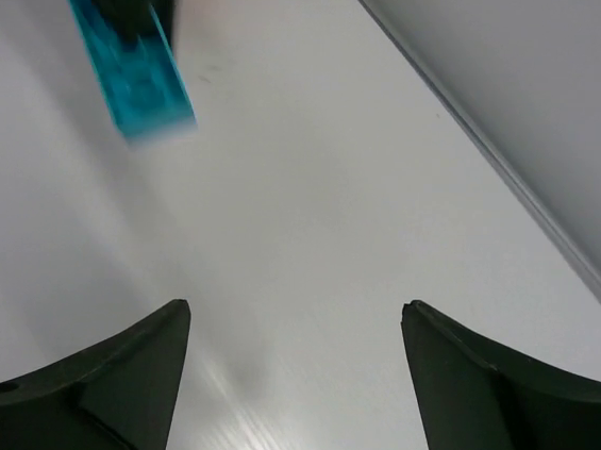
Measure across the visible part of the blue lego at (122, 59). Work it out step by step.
True size ≈ 3.2 cm
Edge pixels: (95, 70), (167, 43)
Apparent size = √((167 − 95)² + (70 − 43)²) = 77 px
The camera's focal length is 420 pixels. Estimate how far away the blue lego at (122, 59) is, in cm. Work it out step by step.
Distance = focal length × true size ÷ apparent size = 420 × 3.2 ÷ 77 = 17.5 cm
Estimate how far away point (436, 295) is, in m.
0.422
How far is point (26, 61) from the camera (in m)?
0.377
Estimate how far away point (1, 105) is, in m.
0.360
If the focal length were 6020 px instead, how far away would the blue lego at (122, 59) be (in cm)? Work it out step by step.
Distance = focal length × true size ÷ apparent size = 6020 × 3.2 ÷ 77 = 250.2 cm
